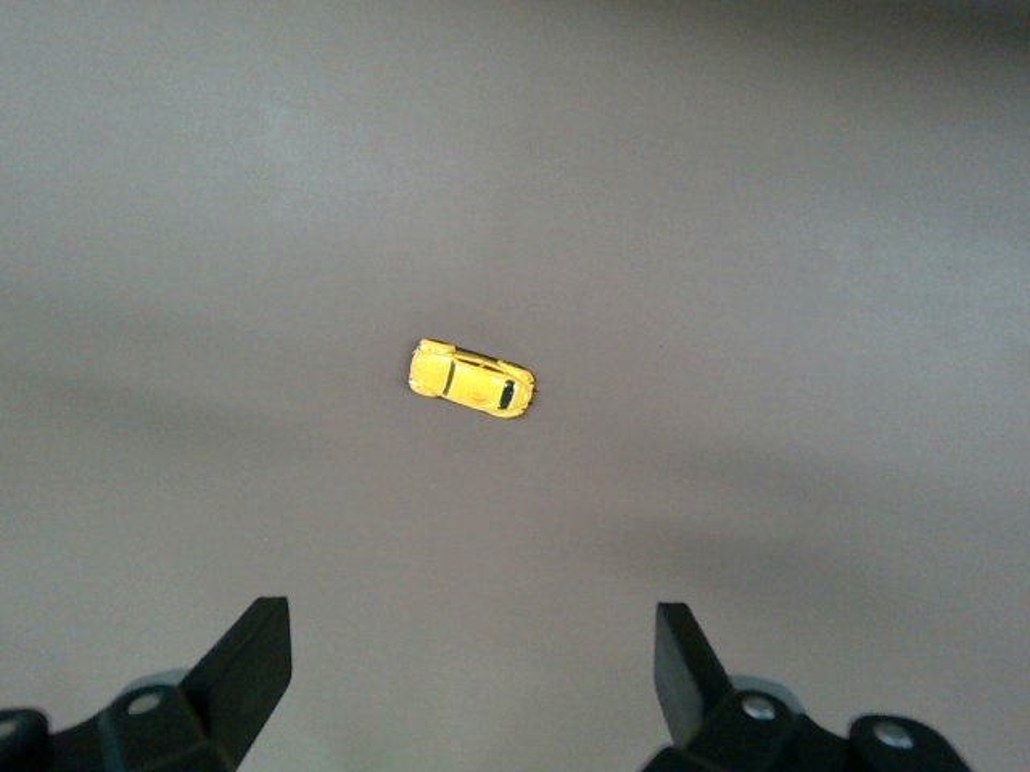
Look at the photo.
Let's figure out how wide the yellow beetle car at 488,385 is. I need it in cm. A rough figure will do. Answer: 4
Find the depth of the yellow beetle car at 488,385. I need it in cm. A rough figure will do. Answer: 52
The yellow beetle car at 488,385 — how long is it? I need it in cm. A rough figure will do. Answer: 11
